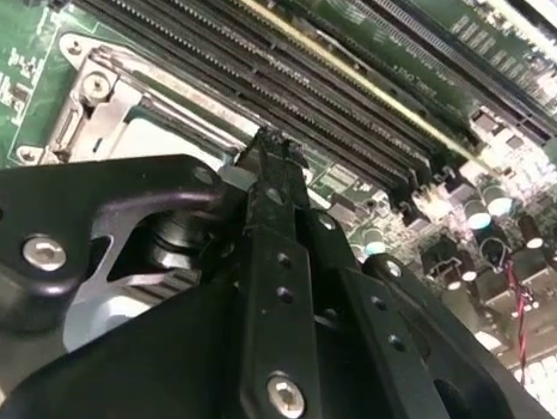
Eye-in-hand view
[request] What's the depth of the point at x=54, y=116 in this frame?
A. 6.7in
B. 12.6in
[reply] A
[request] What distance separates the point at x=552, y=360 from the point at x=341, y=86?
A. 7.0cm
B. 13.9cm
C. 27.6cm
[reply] B
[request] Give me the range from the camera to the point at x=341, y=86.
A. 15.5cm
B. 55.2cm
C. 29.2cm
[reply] A
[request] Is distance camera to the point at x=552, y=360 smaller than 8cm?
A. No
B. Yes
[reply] A
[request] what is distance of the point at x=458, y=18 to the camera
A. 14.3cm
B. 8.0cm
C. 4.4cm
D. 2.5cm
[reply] A
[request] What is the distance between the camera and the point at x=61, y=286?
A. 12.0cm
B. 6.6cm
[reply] B
